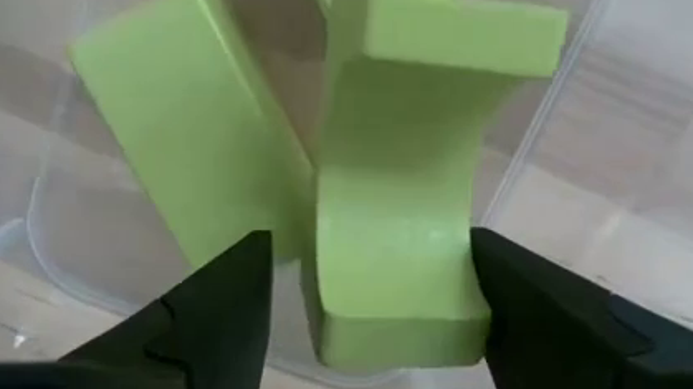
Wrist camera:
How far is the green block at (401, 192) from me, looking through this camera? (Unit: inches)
About 3.8 in from the camera.

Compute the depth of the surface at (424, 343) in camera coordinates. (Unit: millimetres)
Its depth is about 90 mm.

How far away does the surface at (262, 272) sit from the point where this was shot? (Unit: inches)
Depth: 3.6 in.

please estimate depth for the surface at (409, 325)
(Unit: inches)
3.5 in or so.

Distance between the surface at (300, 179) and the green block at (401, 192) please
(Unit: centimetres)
I'd say 2.5 cm.

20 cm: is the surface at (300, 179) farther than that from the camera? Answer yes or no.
No

